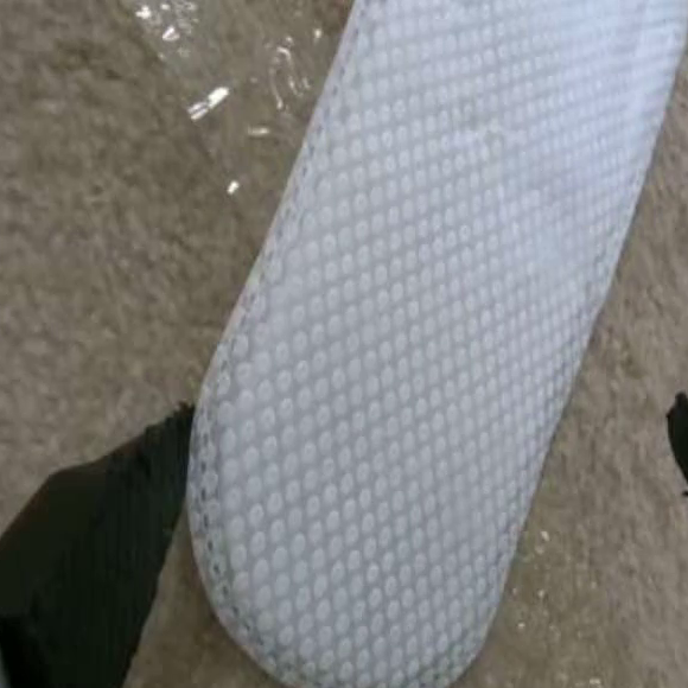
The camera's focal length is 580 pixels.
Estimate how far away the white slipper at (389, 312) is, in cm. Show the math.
Real size ≈ 8.5 cm
Opposite edges: (254, 265), (575, 377)
Size in the image = √((575 − 254)² + (377 − 265)²) = 340 px
Depth = focal length × real size ÷ size in the image = 580 × 8.5 ÷ 340 = 14.5 cm
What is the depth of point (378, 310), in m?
0.129
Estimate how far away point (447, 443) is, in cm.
13.4
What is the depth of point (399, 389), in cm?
13.0
